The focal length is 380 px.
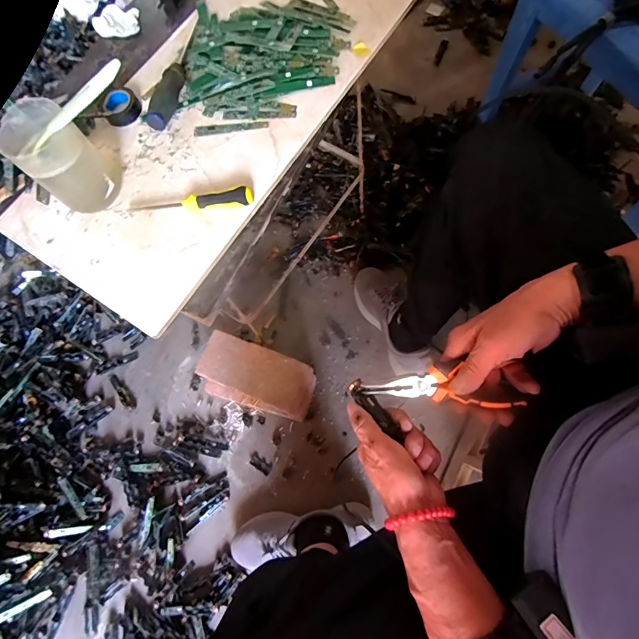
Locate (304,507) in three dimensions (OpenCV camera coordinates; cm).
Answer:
(-2.8, 36.3, 73.9)

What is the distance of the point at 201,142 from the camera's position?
0.49 m

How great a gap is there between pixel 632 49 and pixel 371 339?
1.930 feet

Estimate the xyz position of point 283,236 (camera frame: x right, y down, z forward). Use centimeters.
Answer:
(-8.7, -20.4, 93.8)

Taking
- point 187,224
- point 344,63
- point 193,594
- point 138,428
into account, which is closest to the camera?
point 187,224

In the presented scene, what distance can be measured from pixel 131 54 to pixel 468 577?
2.564 ft

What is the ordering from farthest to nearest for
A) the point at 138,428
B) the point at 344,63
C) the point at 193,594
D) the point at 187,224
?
1. the point at 138,428
2. the point at 193,594
3. the point at 344,63
4. the point at 187,224

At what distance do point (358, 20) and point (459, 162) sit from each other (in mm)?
265

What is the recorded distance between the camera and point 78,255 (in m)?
0.45

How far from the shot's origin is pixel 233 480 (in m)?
0.77

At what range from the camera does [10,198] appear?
502mm

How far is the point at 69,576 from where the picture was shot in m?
0.72

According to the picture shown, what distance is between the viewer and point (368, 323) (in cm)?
84.2

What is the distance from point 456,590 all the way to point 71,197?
21.24 inches

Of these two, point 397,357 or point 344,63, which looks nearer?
point 344,63

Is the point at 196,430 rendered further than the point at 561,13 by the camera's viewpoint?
Yes

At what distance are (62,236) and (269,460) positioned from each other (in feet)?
1.75

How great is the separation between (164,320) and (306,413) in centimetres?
44.2

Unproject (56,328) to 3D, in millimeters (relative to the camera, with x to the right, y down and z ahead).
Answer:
(-614, 21, 894)

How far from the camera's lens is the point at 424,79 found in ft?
3.38

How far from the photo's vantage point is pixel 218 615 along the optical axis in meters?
0.68

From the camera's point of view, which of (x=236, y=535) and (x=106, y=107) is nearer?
(x=106, y=107)

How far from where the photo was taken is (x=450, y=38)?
1.02 metres
